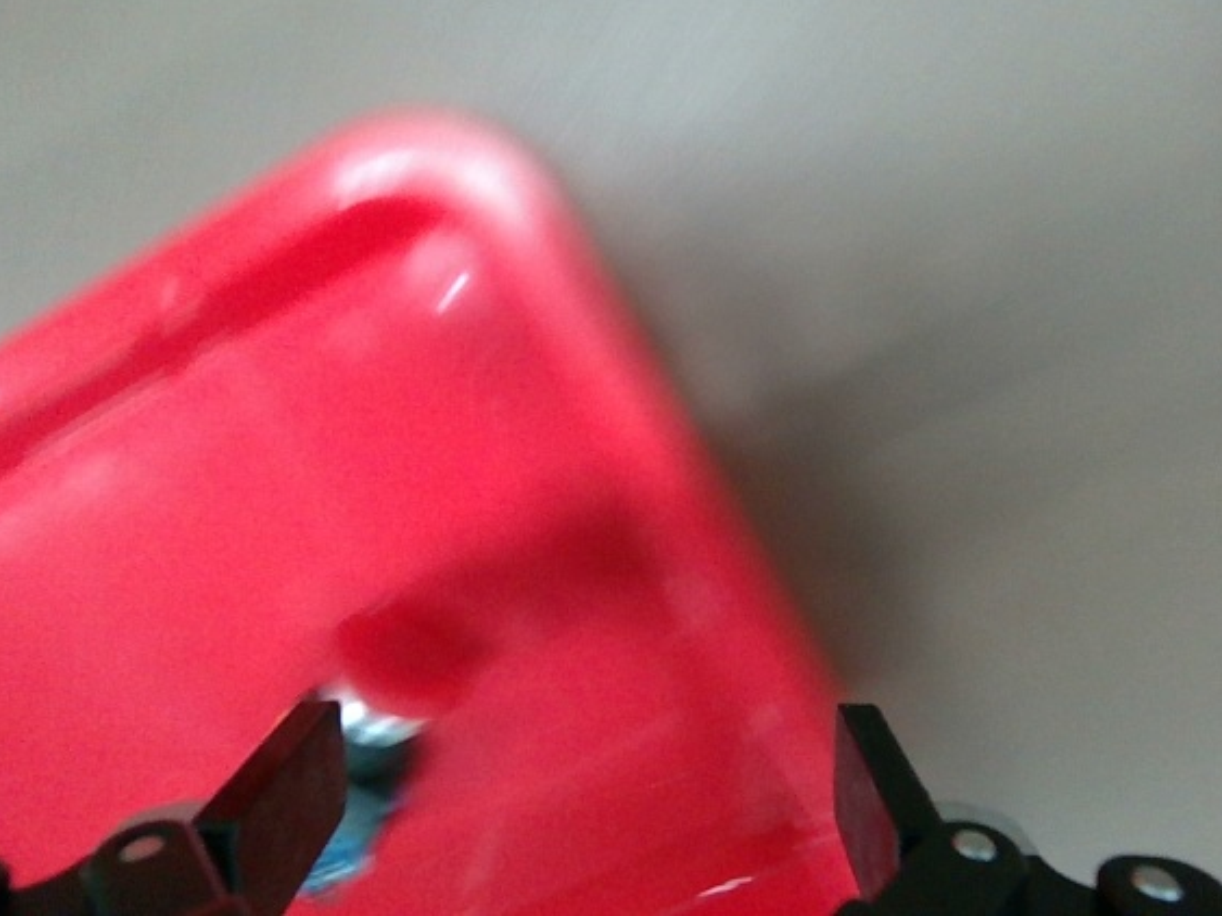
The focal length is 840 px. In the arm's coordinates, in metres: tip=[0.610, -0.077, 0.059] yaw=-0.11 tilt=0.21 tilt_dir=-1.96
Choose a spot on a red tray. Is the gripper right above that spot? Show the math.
Red tray: pixel (361, 437)
Where the gripper would land: (620, 565)
Error right in the image ~ -0.066 m
Error up in the image ~ 0.036 m
Image right, in the arm's axes = (cos(yaw), sin(yaw)) = (cos(-0.11), sin(-0.11)) = (0.994, -0.110)
Image up, in the arm's axes = (-sin(yaw), cos(yaw)) = (0.110, 0.994)
Move = error right * image right + error up * image up = -0.066 * (0.994, -0.110) + 0.036 * (0.110, 0.994) = (-0.062, 0.043) m
Goal = tip + move = (0.610, -0.077) + (-0.062, 0.043) = (0.548, -0.034) m
Length of the move = sqrt((-0.062)**2 + 0.043**2) = 0.075 m
Lined up (within 0.02 m)? 0.075 >= 0.02, so no
